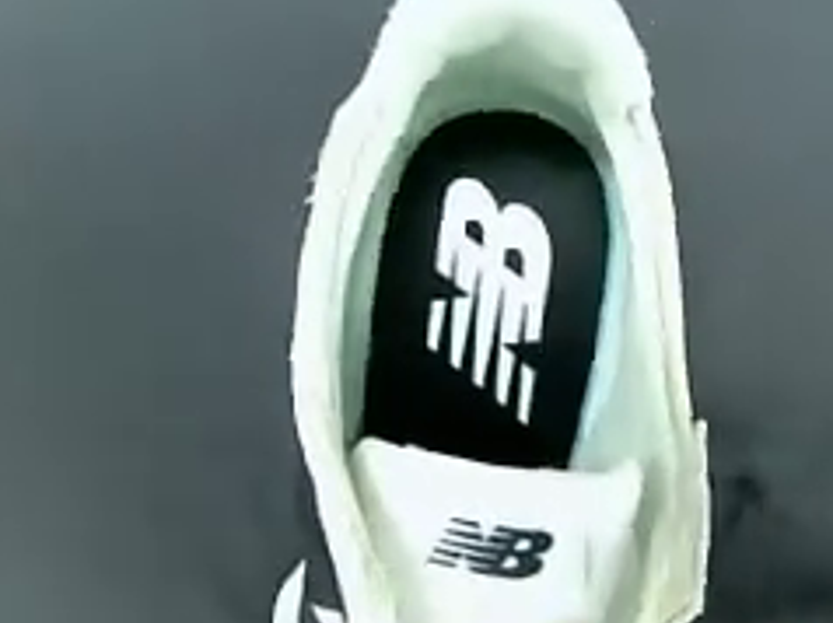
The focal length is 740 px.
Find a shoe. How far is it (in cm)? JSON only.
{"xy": [502, 439], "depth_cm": 19.1}
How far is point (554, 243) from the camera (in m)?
0.181
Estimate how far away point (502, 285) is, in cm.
18.4
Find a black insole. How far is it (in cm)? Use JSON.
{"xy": [491, 253], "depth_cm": 18.3}
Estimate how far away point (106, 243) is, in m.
0.221
